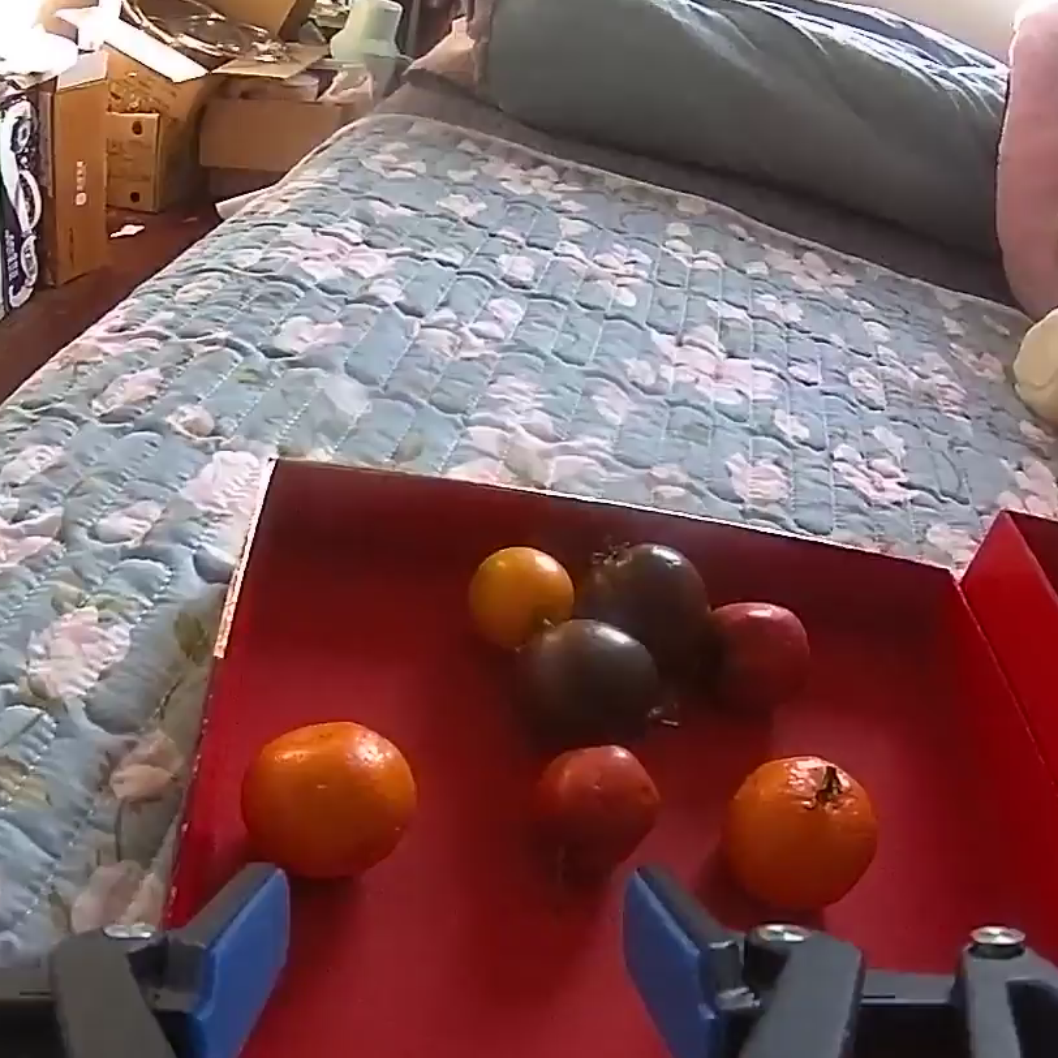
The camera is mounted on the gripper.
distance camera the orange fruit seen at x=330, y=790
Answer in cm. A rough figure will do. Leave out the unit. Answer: 21
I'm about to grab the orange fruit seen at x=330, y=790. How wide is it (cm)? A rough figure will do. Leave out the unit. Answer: 4
